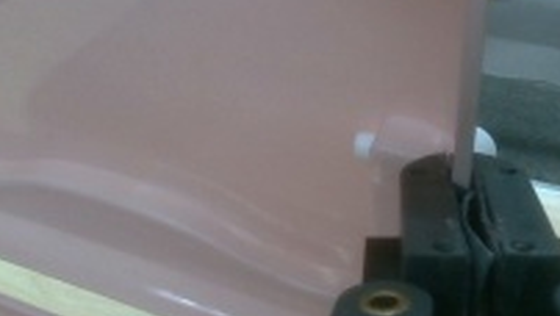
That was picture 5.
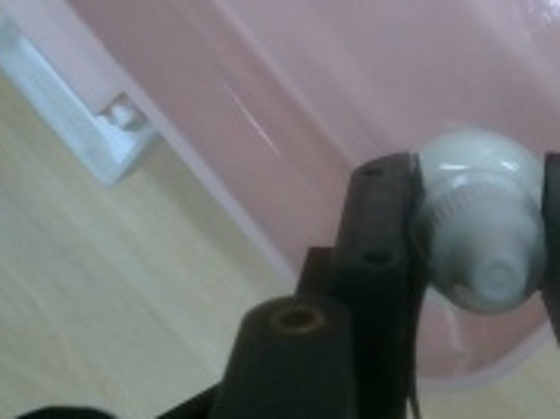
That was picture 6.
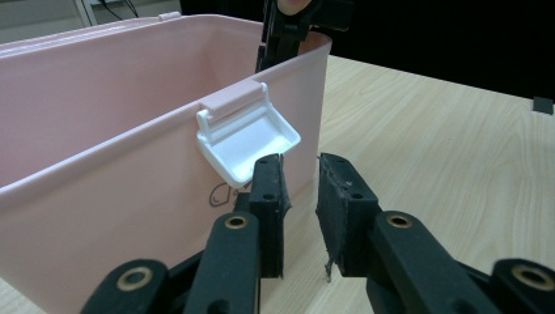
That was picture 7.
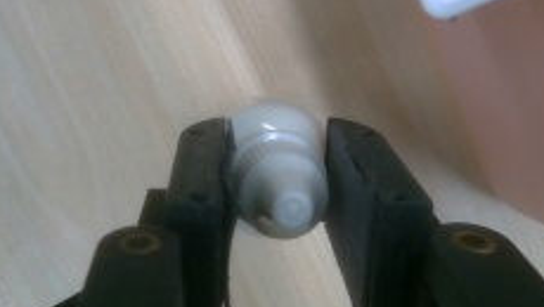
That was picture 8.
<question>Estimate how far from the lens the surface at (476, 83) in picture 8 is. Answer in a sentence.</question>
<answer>The surface at (476, 83) in picture 8 lies at roughly 17.0 cm from the camera.</answer>
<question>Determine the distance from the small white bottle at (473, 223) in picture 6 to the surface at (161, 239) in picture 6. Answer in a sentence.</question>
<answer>The real-world distance between the small white bottle at (473, 223) in picture 6 and the surface at (161, 239) in picture 6 is approximately 20.9 cm.</answer>
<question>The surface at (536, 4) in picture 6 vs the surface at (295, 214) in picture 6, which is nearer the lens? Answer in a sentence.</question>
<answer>When the surface at (536, 4) in picture 6 and the surface at (295, 214) in picture 6 are compared by distance to the camera, the closer is the surface at (295, 214) in picture 6.</answer>
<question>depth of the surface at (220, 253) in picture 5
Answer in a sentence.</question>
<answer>From the lens, the surface at (220, 253) in picture 5 is about 19.6 cm away.</answer>
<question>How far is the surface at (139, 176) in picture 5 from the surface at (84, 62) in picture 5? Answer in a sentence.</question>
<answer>From the surface at (139, 176) in picture 5 to the surface at (84, 62) in picture 5 it is 3.9 cm.</answer>
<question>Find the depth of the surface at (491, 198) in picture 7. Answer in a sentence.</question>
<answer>Judging by eye, the surface at (491, 198) in picture 7 is 25.5 cm from the camera.</answer>
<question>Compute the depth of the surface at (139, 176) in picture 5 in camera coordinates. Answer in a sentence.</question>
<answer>Along the camera's viewing axis, the surface at (139, 176) in picture 5 is 20.7 cm out.</answer>
